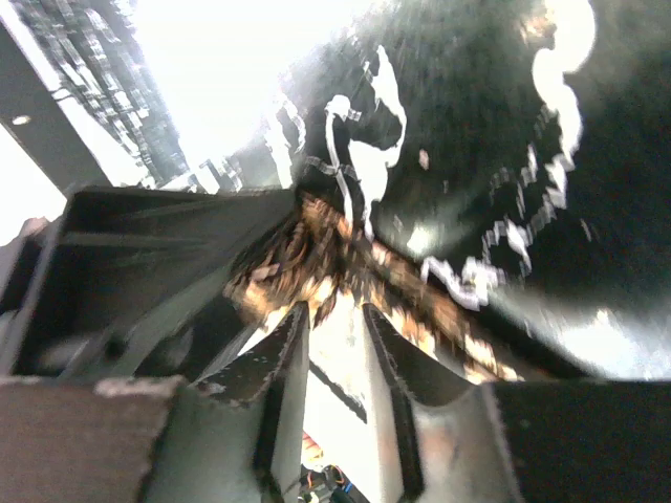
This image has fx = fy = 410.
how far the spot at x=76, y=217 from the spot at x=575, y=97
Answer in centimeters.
Around 15.0 cm

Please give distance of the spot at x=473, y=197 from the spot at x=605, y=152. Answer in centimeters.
Around 3.1 cm

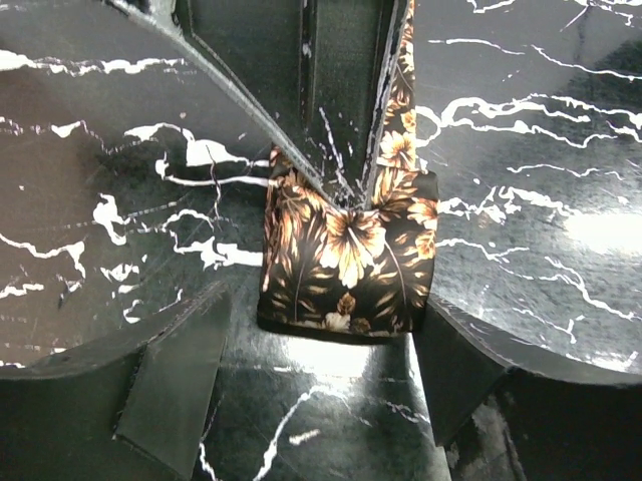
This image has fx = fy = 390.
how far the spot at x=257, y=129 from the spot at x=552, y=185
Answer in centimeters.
Around 14.3 cm

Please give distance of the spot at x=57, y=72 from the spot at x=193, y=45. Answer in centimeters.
Around 12.2 cm

